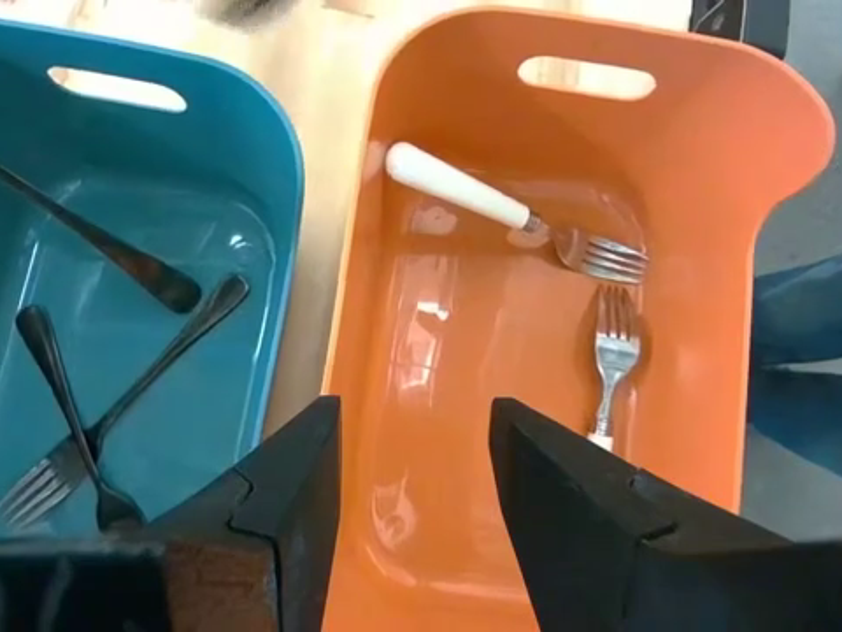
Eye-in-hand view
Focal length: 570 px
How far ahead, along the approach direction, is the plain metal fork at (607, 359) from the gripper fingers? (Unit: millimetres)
198

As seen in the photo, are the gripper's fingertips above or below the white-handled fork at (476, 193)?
below

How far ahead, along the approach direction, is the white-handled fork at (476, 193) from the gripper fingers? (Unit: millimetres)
188

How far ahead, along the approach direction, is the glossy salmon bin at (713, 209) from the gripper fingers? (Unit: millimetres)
187

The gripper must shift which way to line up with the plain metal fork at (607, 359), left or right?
right

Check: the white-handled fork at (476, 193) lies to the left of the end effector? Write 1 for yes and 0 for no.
0

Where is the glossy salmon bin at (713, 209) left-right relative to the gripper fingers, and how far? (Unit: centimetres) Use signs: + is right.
+16.2

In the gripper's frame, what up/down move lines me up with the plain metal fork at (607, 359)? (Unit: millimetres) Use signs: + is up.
-74

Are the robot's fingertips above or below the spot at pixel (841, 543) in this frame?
above

